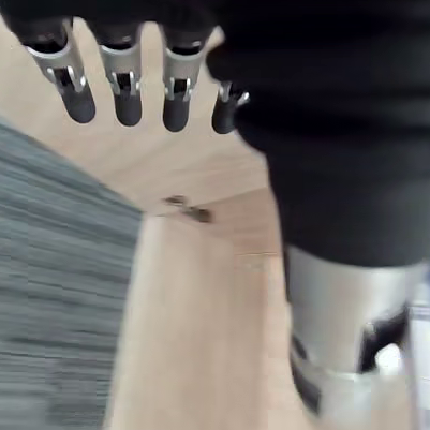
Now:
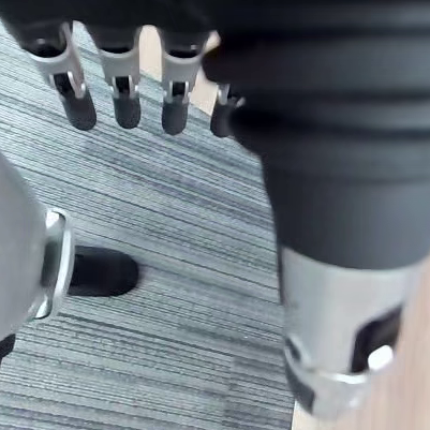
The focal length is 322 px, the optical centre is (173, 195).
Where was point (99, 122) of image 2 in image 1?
out of view
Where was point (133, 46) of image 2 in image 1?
on the gripper
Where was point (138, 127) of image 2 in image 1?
out of view
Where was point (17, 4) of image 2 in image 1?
on the gripper
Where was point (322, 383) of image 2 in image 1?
on the gripper
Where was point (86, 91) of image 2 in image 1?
on the gripper
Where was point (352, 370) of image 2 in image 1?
on the gripper
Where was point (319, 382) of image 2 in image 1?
on the gripper
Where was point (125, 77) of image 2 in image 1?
on the gripper
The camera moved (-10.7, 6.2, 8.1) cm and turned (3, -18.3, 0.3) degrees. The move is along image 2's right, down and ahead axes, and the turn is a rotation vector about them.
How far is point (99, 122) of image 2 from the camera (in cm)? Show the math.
Match in image 1: out of view, so can't triangulate
Depth ≈ 52.4 cm
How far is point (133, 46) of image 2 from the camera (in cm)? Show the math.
Match in image 1: it moves with the camera, so can't triangulate
Depth ≈ 13.1 cm
